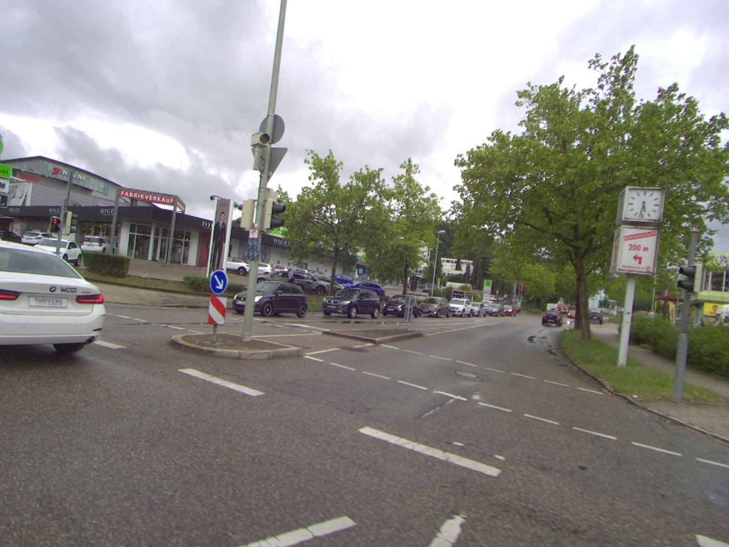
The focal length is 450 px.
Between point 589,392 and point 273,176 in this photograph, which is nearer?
point 273,176

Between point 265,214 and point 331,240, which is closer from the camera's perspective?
point 265,214

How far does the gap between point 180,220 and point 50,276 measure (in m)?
36.8

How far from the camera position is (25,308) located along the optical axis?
15.8 feet

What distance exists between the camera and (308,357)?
28.8 feet

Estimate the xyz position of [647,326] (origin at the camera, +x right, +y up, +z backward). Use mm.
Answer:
(15590, -2809, -25169)

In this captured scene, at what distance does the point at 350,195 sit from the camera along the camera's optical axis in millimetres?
29414

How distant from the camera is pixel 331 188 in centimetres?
2853

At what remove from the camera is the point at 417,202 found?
41.2 m

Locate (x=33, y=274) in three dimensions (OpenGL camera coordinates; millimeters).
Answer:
(-4066, -13, -5417)

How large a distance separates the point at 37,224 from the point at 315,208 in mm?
42243

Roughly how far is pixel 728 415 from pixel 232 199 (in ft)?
82.0

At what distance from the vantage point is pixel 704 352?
15123 mm

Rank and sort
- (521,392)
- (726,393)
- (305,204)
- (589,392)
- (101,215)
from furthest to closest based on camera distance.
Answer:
(101,215), (305,204), (726,393), (589,392), (521,392)

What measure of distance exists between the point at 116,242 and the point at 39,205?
23.2 metres

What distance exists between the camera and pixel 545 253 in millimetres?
32388

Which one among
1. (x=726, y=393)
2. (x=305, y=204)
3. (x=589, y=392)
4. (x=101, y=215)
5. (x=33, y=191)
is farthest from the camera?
(x=33, y=191)

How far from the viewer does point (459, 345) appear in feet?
52.8

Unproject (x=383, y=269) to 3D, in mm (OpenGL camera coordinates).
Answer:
(1589, 354, -38370)

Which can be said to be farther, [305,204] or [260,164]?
[305,204]

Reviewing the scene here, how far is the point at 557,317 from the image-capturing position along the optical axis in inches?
1723

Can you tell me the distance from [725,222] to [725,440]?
51.0 ft

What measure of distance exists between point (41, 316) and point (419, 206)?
110ft
